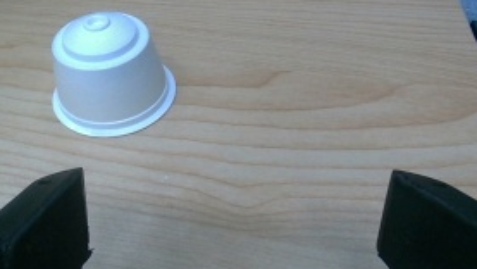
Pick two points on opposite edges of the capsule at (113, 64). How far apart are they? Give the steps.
Actual span ≈ 4.6 cm
Edges: (113, 12), (113, 135)
Span in the image = 135 − 12 = 123 px
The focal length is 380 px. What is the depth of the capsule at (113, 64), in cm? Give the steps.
Depth = focal length × actual span ÷ span in the image = 380 × 4.6 ÷ 123 = 14.2 cm
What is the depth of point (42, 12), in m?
0.21
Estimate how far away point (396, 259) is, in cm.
8.9
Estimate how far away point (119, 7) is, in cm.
20.8
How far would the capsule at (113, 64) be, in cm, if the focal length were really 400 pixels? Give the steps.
Depth = focal length × actual span ÷ span in the image = 400 × 4.6 ÷ 123 = 15.0 cm
